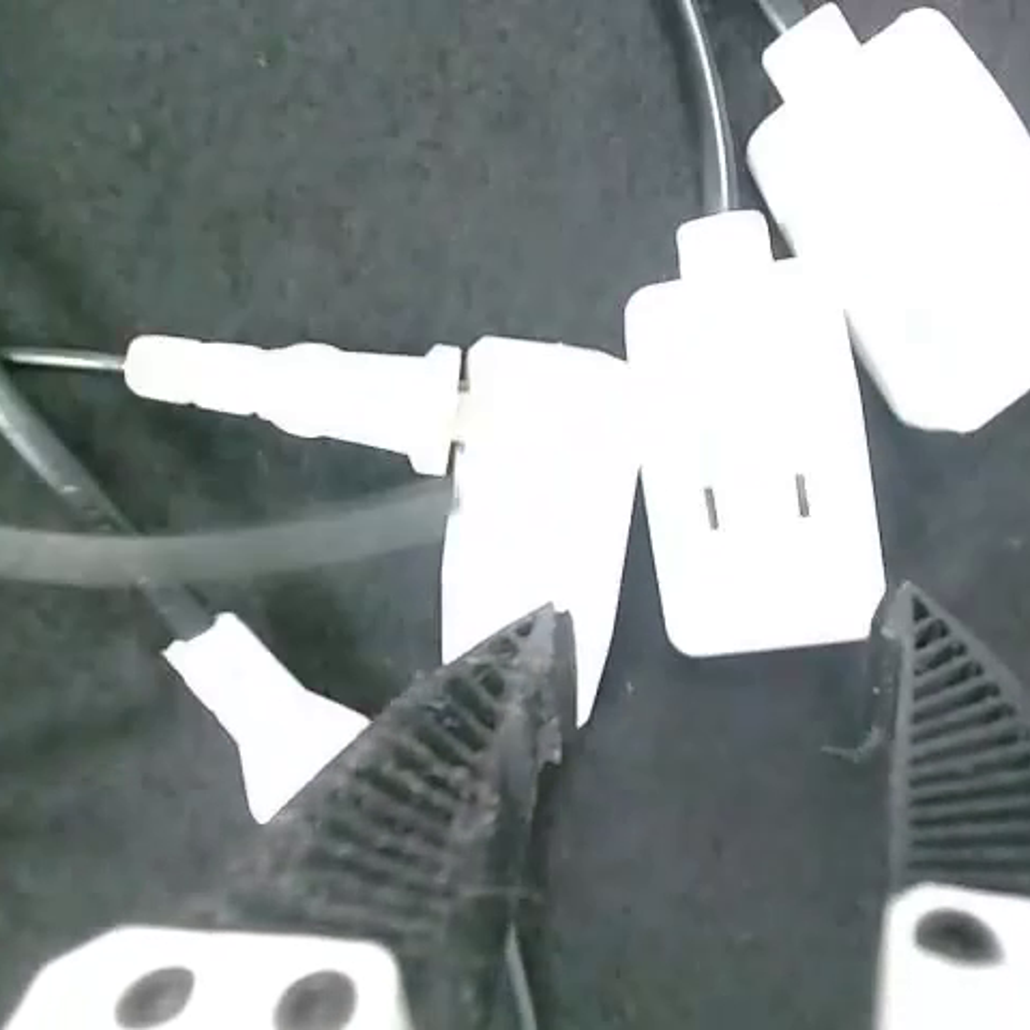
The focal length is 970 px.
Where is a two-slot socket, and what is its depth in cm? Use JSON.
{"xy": [801, 481], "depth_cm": 12.7}
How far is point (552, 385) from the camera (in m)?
0.123
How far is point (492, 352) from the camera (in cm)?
12.4
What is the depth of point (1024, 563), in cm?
15.9
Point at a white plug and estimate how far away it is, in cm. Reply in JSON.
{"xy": [758, 488], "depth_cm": 12.7}
